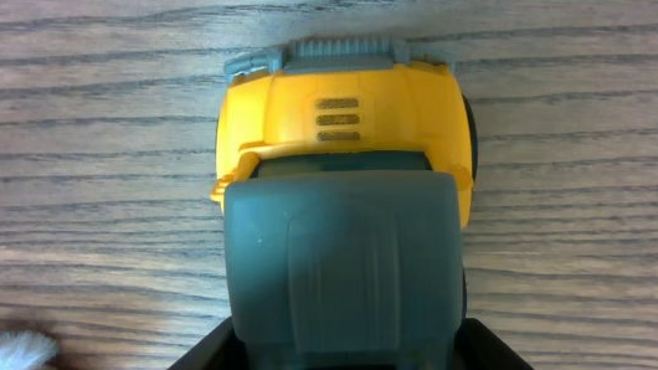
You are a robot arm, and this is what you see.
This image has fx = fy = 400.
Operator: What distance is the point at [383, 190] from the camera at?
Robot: 6.5 cm
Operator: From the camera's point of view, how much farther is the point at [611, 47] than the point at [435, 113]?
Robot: 3.0 cm
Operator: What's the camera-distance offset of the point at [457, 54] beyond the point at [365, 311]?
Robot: 5.1 cm
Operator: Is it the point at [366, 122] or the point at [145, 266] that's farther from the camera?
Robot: the point at [145, 266]
